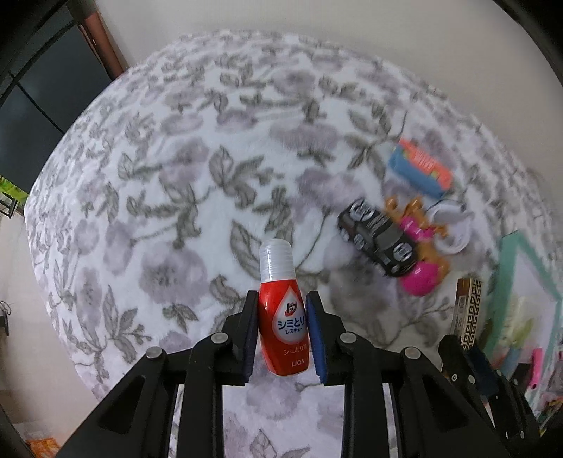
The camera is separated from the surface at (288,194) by 7.5 inches.
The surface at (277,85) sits 9.5 inches from the camera.
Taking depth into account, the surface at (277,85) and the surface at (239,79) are 2.5 inches apart.
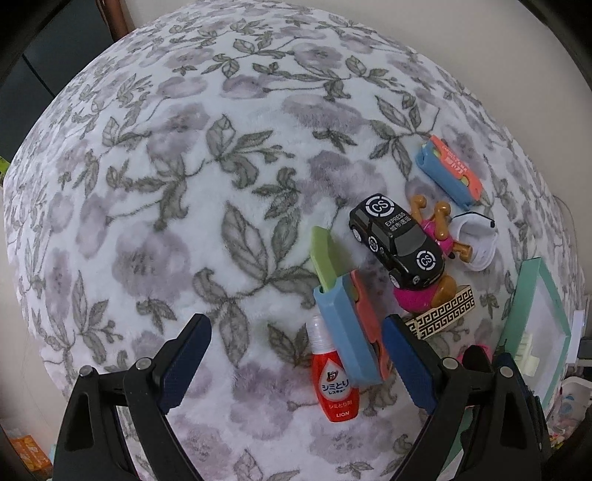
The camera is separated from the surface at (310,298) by 5.8 inches.
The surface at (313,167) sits 6.5 inches from the camera.
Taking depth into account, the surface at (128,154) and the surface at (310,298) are 8.2 inches apart.
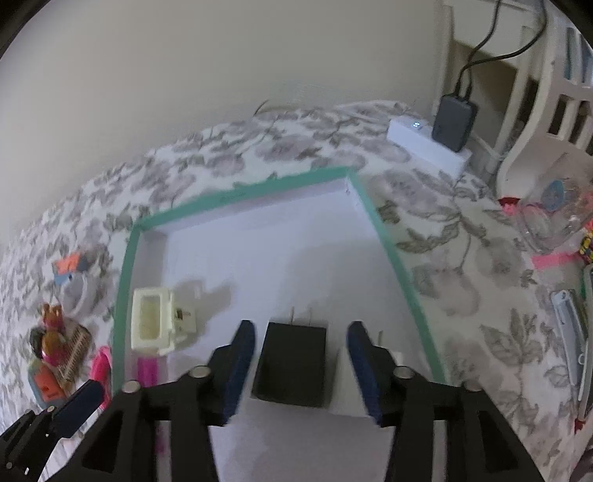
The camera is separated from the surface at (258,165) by 11.4 inches.
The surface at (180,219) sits 9.0 inches from the camera.
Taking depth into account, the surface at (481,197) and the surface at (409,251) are 5.8 inches apart.
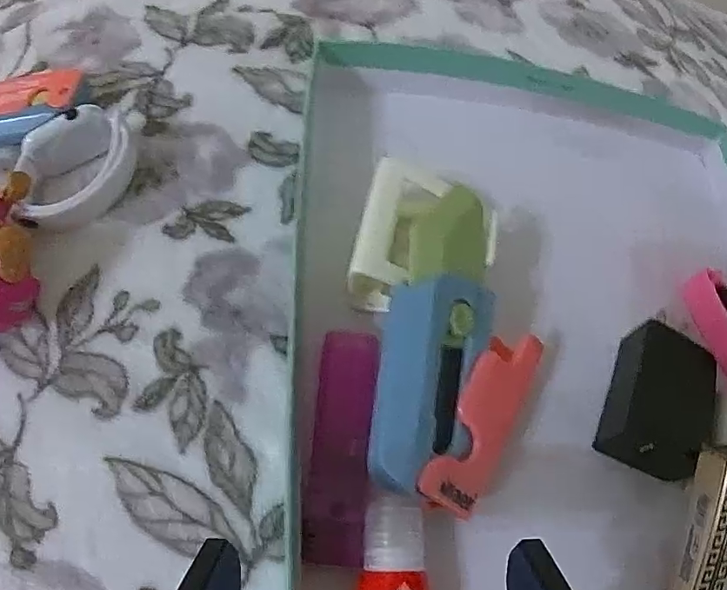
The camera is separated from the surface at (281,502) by 6.7 inches.
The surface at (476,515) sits 6.8 inches from the camera.
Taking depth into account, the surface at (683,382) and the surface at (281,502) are 6.1 inches apart.
